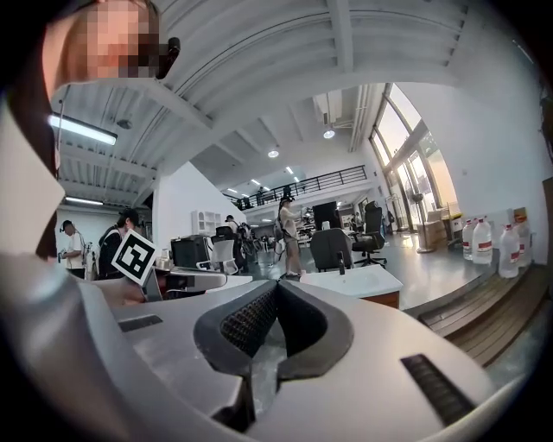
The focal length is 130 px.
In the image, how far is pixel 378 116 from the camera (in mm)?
3488

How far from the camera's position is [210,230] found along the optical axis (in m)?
3.94

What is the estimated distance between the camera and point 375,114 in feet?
11.30

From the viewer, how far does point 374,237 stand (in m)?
1.76

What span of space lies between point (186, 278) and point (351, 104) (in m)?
6.62

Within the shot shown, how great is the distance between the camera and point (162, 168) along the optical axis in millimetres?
2130

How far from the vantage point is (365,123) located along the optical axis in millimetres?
3989

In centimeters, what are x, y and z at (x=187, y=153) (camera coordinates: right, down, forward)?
(-154.7, -109.7, 186.2)

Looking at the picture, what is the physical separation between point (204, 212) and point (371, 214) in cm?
435.3

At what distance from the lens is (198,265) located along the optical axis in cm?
187.5

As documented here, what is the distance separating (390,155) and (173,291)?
6087 millimetres

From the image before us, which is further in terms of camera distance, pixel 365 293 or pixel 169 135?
pixel 169 135

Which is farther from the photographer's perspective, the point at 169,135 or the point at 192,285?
the point at 169,135

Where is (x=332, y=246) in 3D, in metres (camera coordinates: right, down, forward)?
(0.574, 0.309, 1.274)

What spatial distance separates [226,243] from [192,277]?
2.17m

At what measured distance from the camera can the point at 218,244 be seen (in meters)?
2.26

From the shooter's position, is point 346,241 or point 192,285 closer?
point 192,285

